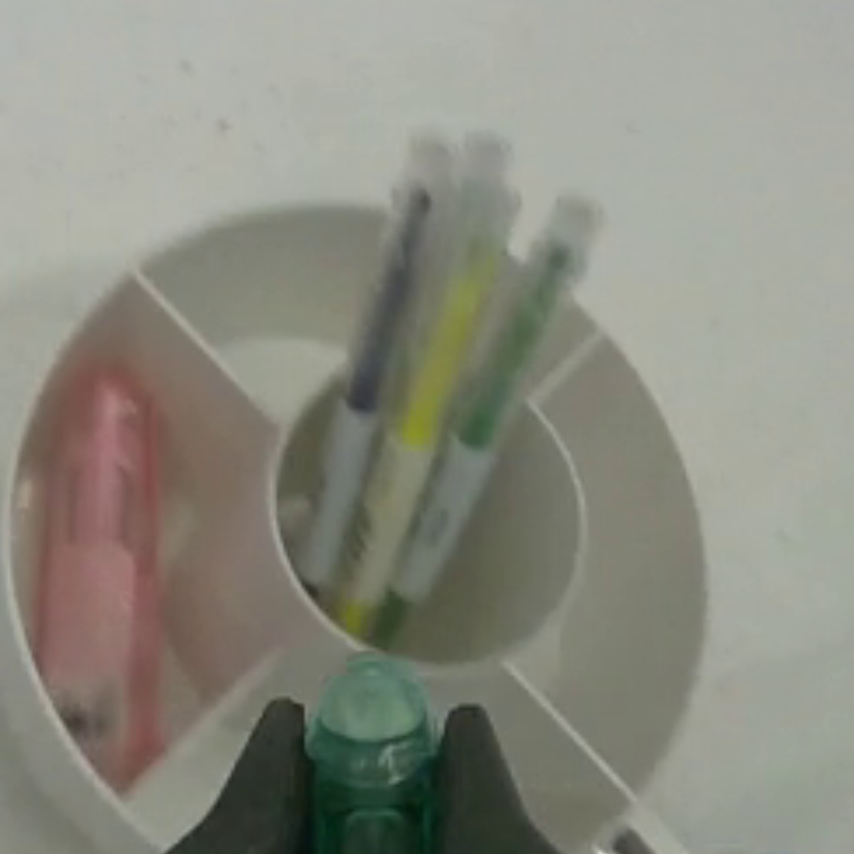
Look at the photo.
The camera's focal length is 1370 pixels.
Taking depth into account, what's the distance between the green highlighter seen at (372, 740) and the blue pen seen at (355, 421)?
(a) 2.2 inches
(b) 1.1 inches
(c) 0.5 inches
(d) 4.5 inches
d
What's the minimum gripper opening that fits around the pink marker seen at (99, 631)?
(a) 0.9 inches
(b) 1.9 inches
a
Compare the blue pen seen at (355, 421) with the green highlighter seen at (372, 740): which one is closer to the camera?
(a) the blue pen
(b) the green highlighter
b
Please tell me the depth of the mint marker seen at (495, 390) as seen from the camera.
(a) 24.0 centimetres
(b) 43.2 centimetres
a
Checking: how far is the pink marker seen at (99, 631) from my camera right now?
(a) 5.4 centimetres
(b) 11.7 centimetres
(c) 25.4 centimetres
c
